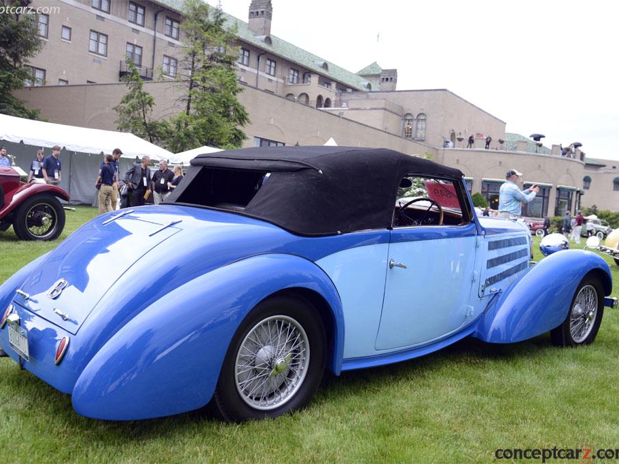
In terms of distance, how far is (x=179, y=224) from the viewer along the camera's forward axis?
3257mm

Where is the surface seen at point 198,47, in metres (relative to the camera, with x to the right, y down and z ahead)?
(-5.55, -9.20, 27.87)

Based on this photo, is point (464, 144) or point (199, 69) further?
point (464, 144)

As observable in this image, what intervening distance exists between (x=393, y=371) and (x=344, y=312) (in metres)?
1.02

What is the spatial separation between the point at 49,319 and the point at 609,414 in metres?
3.49

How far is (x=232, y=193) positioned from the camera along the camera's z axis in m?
4.49

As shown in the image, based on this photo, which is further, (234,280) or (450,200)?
(450,200)

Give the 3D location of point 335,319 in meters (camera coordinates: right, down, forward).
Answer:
(0.15, 0.52, 3.35)

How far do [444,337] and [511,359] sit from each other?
83cm

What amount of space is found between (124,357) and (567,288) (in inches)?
152

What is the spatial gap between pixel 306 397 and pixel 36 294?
5.48 feet

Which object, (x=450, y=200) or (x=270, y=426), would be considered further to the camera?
(x=450, y=200)

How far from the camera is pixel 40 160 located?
15760 mm

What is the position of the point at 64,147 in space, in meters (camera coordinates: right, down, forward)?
(-8.69, -3.01, 19.73)

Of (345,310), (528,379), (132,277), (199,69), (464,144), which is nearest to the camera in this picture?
(132,277)

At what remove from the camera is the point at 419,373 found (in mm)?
4248

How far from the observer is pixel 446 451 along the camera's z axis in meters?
3.04

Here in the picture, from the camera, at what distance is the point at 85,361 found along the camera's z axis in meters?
2.67

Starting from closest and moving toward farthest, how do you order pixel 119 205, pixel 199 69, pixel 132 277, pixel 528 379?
pixel 132 277
pixel 528 379
pixel 119 205
pixel 199 69

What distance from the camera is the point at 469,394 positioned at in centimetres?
390

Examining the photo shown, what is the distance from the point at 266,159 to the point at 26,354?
1.90 meters

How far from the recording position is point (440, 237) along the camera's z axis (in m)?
4.14

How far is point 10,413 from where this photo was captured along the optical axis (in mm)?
3036
